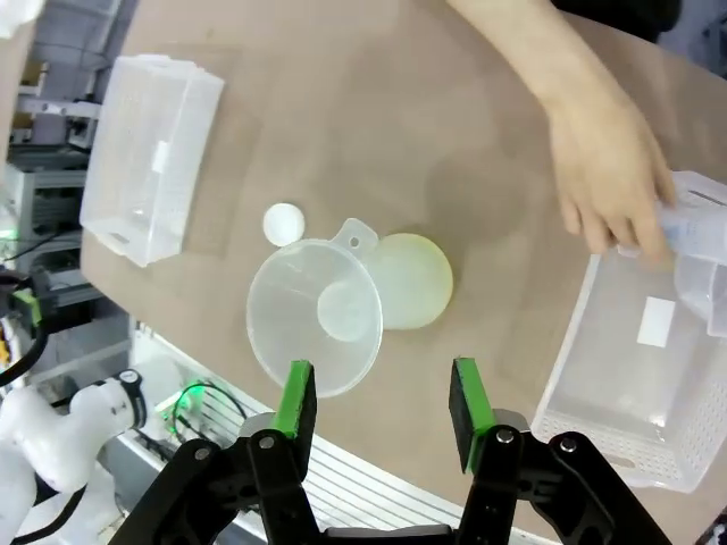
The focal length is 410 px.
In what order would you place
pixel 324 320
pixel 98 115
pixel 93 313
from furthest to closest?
pixel 93 313, pixel 98 115, pixel 324 320

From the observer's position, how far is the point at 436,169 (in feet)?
1.398

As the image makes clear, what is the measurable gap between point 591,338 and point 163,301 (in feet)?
2.021

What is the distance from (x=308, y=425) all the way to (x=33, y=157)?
1.982 metres

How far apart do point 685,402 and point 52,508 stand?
108.05 inches

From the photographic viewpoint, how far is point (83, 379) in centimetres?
239.8

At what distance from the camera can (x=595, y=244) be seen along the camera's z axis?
0.992ft

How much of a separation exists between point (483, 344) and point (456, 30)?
0.352m

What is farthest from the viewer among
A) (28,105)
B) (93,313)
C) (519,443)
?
(93,313)

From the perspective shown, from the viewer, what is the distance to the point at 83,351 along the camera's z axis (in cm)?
231.3

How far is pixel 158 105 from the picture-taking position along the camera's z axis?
57.2 cm

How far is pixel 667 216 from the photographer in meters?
0.259

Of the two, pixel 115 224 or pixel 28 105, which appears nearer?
pixel 115 224

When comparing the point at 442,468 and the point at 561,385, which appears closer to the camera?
the point at 561,385

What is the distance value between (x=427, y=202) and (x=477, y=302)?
0.120m

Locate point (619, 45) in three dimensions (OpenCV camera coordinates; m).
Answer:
(0.269, -0.247, 0.326)

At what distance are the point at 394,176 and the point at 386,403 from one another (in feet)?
0.883

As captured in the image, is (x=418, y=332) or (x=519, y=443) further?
(x=418, y=332)

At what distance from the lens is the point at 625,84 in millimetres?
333

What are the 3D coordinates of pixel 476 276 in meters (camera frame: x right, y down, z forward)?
(0.118, -0.003, 0.426)

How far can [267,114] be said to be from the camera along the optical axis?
49.6cm

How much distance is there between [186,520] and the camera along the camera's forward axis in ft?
0.257

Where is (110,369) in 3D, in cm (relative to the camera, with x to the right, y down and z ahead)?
(-159.4, 56.5, 219.2)
